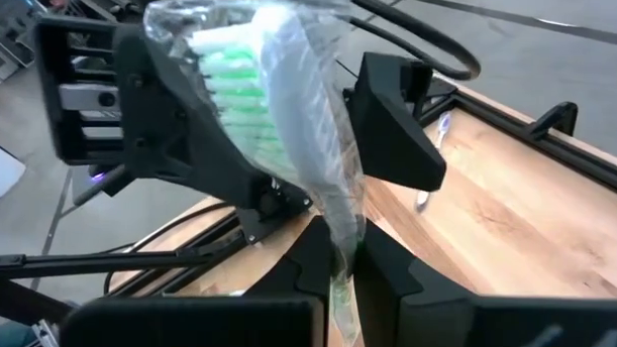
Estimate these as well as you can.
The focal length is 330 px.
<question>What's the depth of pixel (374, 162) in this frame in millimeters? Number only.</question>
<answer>145</answer>
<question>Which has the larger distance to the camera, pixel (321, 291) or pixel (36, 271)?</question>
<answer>pixel (36, 271)</answer>
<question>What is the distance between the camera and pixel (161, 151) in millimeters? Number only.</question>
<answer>134</answer>
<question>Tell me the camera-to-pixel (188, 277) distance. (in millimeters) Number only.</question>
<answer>548</answer>
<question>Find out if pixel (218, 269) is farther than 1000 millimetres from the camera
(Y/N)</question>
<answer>N</answer>
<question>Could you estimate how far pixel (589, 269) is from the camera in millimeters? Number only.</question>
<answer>341</answer>
